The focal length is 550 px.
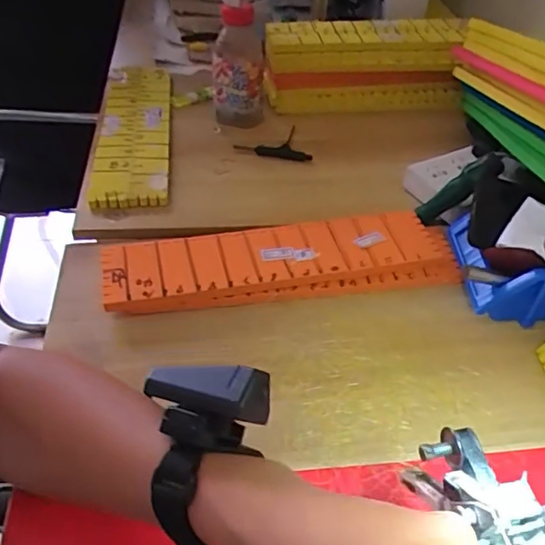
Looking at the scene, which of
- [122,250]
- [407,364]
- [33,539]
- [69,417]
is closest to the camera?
[69,417]

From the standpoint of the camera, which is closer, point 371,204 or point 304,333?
point 304,333

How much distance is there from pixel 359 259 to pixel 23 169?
890 millimetres

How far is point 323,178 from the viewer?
2.363ft

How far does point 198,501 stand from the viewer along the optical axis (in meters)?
0.29

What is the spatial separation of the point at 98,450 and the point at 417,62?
743 mm

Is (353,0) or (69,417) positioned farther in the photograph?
(353,0)

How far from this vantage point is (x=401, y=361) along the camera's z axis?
20.56 inches

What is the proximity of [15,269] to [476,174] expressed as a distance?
1702mm

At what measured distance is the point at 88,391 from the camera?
36.3 cm

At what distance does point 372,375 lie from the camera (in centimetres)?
50.7

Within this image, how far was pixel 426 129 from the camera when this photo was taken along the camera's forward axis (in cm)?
83.9

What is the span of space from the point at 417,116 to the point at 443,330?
1.424ft

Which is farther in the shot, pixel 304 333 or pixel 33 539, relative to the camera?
pixel 304 333

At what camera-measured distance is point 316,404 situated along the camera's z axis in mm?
486

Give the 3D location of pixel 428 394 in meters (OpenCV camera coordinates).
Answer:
(0.140, 0.109, 0.497)

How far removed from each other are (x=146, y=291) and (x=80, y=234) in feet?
0.50

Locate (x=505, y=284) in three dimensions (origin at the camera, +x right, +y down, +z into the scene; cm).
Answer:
(21.9, 1.1, 52.0)

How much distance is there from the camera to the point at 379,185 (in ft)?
2.32

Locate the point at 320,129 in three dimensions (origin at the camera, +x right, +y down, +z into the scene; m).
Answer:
(0.074, -0.221, 0.853)

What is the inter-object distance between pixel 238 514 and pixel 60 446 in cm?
13.4

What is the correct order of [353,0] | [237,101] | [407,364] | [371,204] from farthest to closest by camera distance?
1. [353,0]
2. [237,101]
3. [371,204]
4. [407,364]

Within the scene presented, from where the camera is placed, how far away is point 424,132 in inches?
32.97
